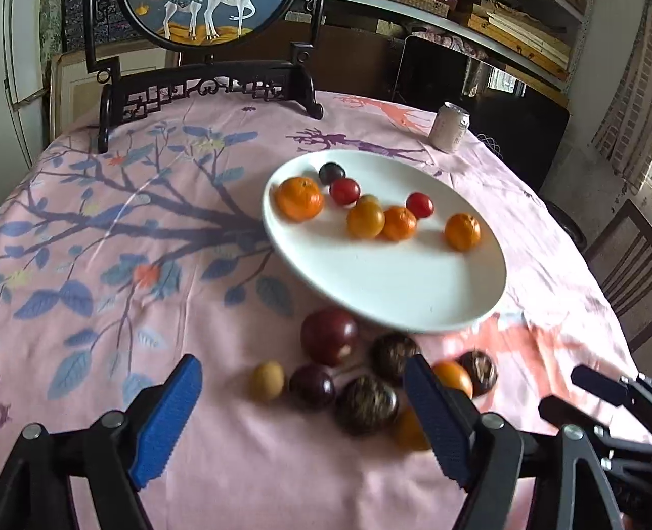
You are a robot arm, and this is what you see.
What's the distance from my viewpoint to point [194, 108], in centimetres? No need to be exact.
47 cm
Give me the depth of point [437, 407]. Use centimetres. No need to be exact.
9 cm
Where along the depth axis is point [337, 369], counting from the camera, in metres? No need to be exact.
0.21 m
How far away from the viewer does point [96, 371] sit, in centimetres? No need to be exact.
16 cm
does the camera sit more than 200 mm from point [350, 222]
yep
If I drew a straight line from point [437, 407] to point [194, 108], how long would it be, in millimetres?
568 mm
